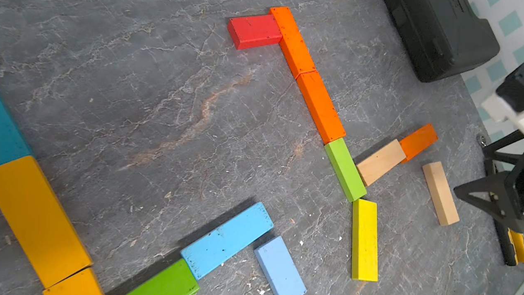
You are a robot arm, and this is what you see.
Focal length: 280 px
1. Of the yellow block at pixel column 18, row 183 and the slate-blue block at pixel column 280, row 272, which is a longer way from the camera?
the slate-blue block
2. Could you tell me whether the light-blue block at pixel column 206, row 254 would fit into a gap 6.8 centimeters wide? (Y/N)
Y
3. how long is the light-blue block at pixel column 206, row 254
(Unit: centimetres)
roughly 8.4 centimeters
